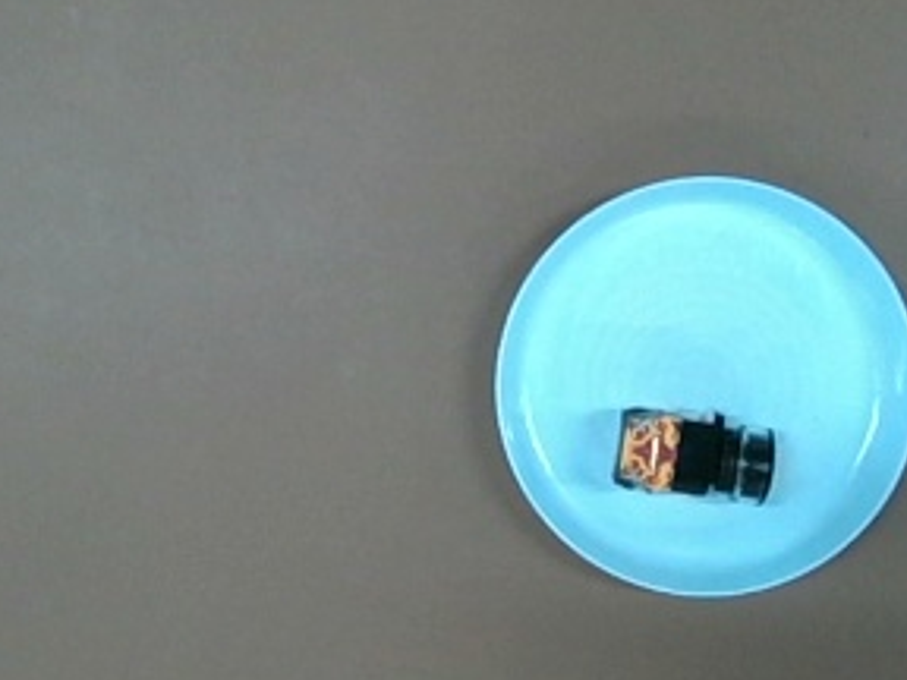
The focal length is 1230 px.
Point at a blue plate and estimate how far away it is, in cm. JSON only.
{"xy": [707, 294], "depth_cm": 54.8}
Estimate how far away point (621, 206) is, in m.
0.54
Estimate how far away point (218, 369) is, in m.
0.56
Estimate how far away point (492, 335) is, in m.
0.56
